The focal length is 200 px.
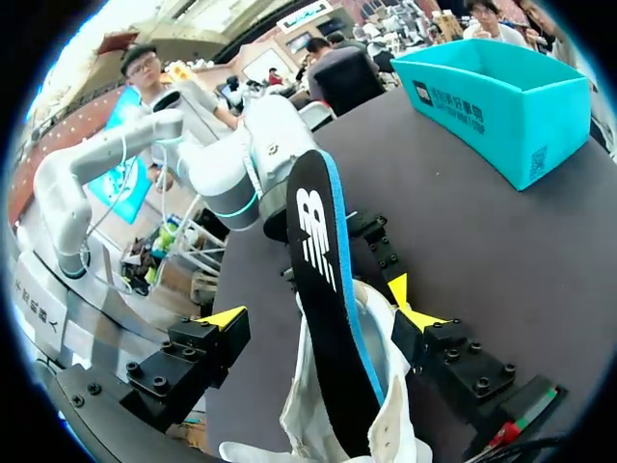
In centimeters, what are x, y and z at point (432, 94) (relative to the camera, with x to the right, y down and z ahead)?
(20.1, -26.2, 26.1)

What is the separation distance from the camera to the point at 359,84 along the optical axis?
1.193m

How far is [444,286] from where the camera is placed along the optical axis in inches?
7.39

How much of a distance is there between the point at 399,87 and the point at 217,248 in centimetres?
215.8

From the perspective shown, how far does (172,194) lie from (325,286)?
3.288 metres

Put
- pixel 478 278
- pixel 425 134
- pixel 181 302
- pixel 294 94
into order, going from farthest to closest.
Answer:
pixel 294 94
pixel 181 302
pixel 425 134
pixel 478 278

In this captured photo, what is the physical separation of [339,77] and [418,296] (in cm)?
155.3

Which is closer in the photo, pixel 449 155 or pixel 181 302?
pixel 449 155

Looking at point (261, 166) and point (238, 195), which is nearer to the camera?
point (261, 166)

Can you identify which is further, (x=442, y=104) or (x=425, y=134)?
(x=425, y=134)

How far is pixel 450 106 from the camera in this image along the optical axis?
0.232 meters

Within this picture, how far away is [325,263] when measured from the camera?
0.107 metres

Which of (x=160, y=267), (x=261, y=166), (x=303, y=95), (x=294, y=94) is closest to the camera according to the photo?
(x=261, y=166)

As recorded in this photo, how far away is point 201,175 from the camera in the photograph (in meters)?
0.263

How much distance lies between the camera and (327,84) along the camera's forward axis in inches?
47.11

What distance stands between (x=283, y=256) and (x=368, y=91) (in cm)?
151.4

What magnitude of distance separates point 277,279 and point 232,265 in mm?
195

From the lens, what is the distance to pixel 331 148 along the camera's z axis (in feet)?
1.685

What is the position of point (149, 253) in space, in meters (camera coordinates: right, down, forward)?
(-1.732, 0.159, 1.495)

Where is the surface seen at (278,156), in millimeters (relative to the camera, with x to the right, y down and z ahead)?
(-53, -97, 228)

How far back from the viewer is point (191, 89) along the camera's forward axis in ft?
2.188

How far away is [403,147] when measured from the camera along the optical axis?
0.348 metres

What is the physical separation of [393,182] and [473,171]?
0.450 ft
